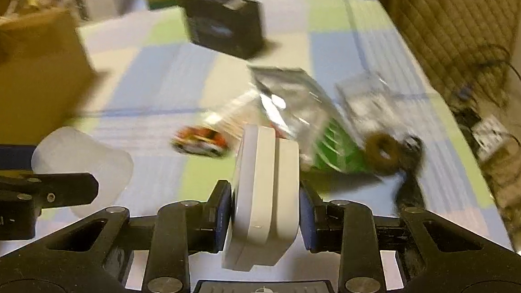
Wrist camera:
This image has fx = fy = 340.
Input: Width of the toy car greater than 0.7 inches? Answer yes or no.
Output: Yes.
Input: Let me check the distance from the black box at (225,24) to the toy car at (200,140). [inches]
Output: 7.7
